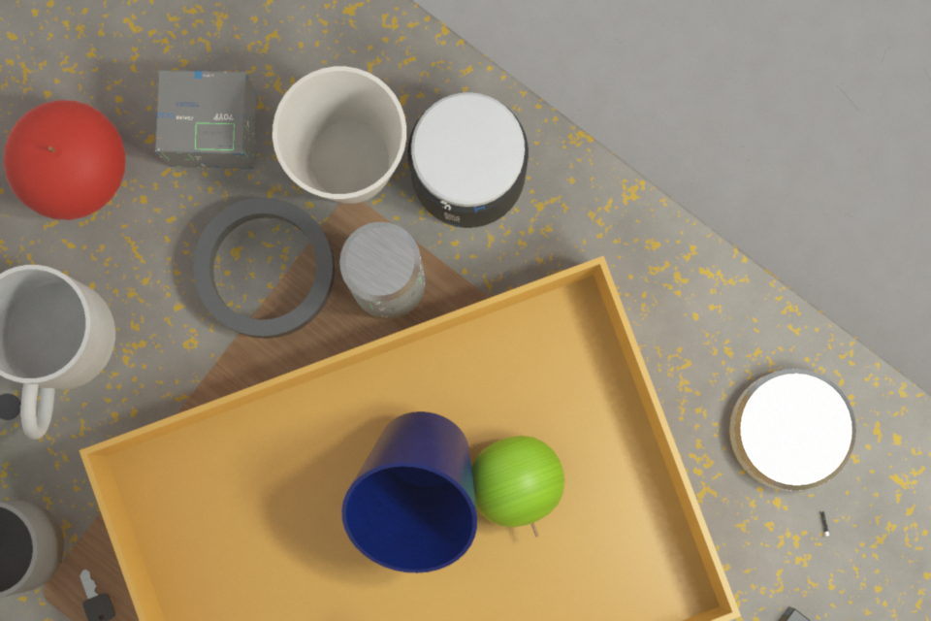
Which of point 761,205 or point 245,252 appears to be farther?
point 761,205

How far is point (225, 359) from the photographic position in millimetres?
1444

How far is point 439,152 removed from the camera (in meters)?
1.352

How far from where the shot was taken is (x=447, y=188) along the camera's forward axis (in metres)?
1.350

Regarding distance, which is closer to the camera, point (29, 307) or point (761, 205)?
point (29, 307)

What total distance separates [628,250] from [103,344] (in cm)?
37.9

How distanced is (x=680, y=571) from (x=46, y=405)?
0.462 m

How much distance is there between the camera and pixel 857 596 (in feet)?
4.686

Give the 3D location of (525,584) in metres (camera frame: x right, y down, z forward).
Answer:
(0.042, 0.194, 1.427)

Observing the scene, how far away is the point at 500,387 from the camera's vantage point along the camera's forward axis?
1440 mm

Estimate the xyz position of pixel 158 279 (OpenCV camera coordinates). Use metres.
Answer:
(-0.221, -0.022, 1.451)

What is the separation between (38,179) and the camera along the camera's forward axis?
138.4cm

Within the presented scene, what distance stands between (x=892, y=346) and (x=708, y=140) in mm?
286

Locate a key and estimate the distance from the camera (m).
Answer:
(96,601), 1.426 m

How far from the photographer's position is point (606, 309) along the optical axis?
56.87 inches

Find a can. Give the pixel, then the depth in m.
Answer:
(383, 270), 1.315 m

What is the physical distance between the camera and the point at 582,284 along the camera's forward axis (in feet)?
4.744

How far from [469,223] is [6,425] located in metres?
0.362
